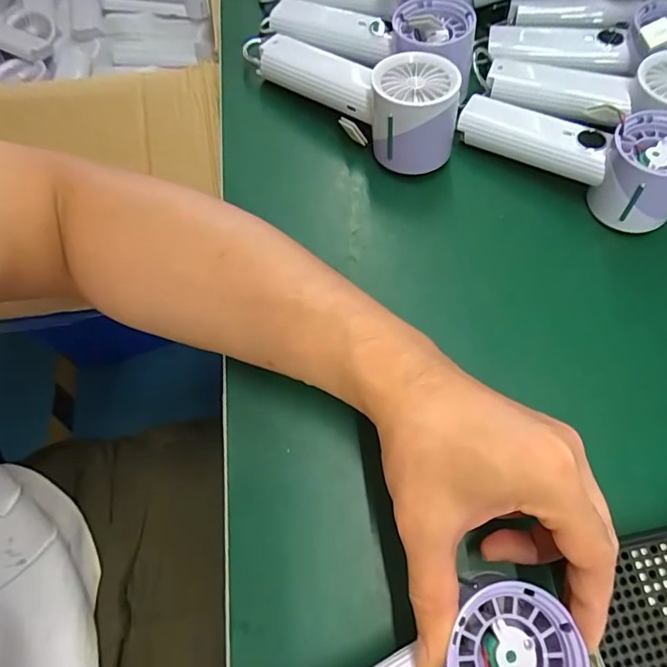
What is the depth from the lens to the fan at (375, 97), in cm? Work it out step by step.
Edges: (242, 55), (461, 82)
Physical size parallel to the image plane ≈ 16.9 cm
Size in the image = √((461 − 242)² + (82 − 55)²) = 221 px
Focal length ≈ 470 px
Depth = focal length × physical size / size in the image = 470 × 16.9 / 221 = 35.9 cm
